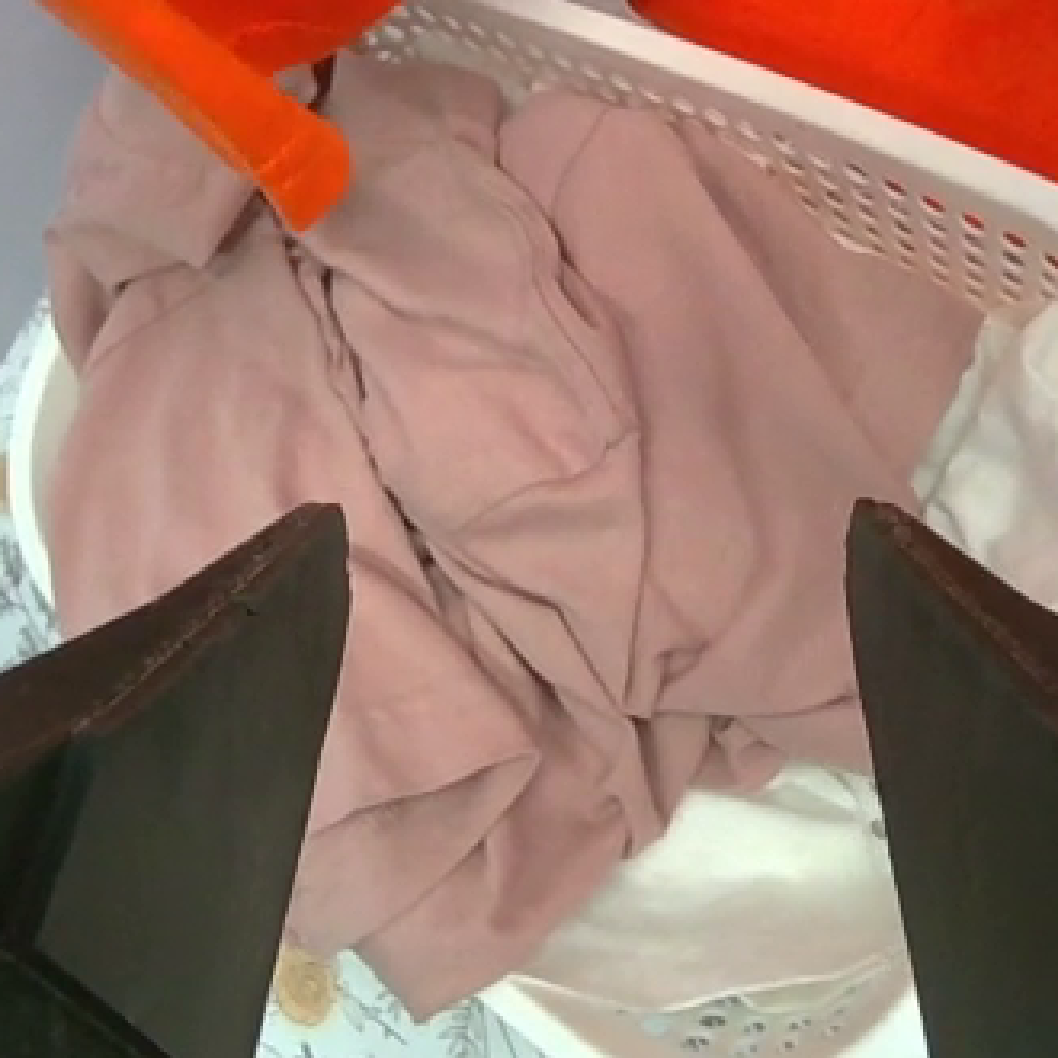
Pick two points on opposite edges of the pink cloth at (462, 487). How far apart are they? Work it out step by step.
Physical size ~ 24.2 cm
Edge pixels: (349, 948), (559, 95)
Size in the image = sqrt((559 - 349)**2 + (948 - 95)**2) = 878 px
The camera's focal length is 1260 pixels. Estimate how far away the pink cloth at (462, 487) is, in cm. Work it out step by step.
Depth = focal length * physical size / size in the image = 1260 * 24.2 / 878 = 34.7 cm
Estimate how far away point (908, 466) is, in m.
0.33
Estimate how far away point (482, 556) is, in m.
0.34
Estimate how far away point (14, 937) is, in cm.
6.8
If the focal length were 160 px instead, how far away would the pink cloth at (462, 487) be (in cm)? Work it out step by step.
Depth = focal length * physical size / size in the image = 160 * 24.2 / 878 = 4.4 cm
